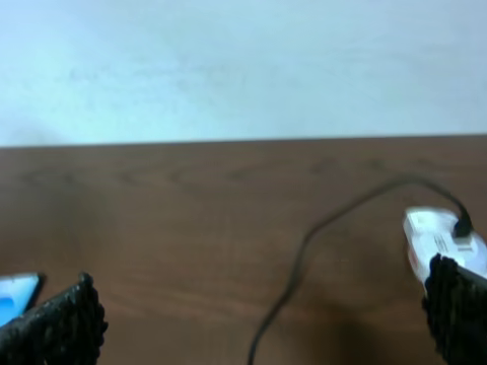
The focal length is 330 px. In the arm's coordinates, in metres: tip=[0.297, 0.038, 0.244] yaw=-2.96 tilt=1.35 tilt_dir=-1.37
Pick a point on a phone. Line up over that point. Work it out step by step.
Phone: at (8, 293)
Going straight down, the gripper lands: below the picture
Gap right in the picture ≈ -0.326 m
Gap up in the picture ≈ 0.181 m
Picture right, in the arm's axes = (cos(yaw), sin(yaw)) = (cos(-2.96), sin(-2.96)) = (-0.984, -0.181)
Picture up, in the arm's axes = (-sin(yaw), cos(yaw)) = (0.181, -0.984)
Move = gap right · picture right + gap up · picture up = -0.326 · (-0.984, -0.181) + 0.181 · (0.181, -0.984) = (0.354, -0.119) m
Goal = tip + move = (0.297, 0.038) + (0.354, -0.119) = (0.651, -0.081) m
Length of the move = √(0.354² + (-0.119)²) = 0.373 m
Lined up already (within 0.02 m)? 0.373 ≥ 0.02, so no
